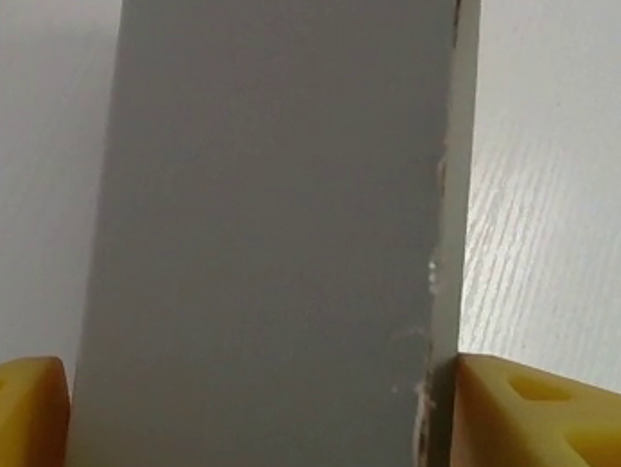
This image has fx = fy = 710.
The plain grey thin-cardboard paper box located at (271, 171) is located 3 cm from the end effector's fingertips.
